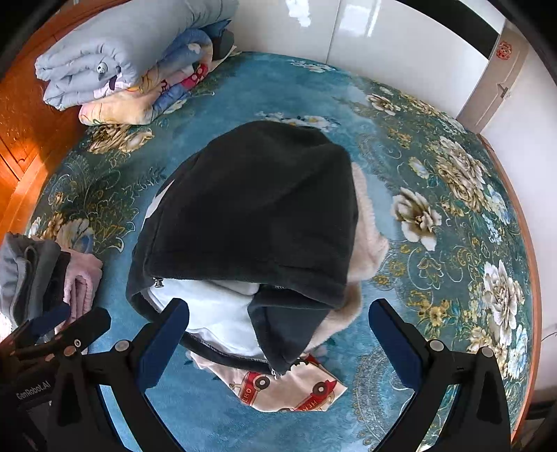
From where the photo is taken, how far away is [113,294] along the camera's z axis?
24.4 centimetres

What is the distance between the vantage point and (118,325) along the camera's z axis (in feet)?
0.73

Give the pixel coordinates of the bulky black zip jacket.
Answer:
(257, 216)

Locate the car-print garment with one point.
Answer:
(296,391)
